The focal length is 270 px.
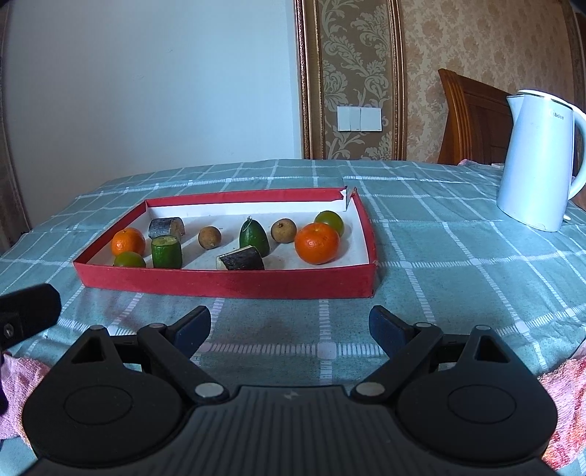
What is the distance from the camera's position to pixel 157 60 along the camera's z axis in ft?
2.314

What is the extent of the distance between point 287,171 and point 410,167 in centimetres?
30.5

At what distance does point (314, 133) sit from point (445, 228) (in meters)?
0.643

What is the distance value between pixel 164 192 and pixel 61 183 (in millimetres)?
720

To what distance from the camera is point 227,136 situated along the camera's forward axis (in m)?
0.891

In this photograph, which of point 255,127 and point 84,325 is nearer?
point 84,325

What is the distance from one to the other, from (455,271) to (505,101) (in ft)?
4.491

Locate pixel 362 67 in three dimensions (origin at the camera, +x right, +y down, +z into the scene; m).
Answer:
(0.252, -0.614, 0.785)

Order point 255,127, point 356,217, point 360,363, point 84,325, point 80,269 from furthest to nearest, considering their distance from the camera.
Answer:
1. point 255,127
2. point 356,217
3. point 80,269
4. point 84,325
5. point 360,363

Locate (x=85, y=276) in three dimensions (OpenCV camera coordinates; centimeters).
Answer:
(-22.5, 3.6, 24.0)

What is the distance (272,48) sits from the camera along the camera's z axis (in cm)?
77.3

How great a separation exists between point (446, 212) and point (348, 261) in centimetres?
22.0

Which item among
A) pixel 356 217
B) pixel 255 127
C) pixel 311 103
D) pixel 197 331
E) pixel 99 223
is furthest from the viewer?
pixel 255 127

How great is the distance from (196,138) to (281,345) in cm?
87.5

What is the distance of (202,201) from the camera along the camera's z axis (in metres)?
0.388

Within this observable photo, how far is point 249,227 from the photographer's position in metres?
0.281

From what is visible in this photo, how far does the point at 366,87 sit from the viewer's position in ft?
2.696

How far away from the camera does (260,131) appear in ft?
2.977

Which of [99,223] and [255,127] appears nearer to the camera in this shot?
[99,223]

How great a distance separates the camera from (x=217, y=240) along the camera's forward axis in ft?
0.991

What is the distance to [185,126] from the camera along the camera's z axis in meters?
0.842

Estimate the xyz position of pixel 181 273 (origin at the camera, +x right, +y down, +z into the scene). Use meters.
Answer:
(-0.092, 0.024, 0.218)
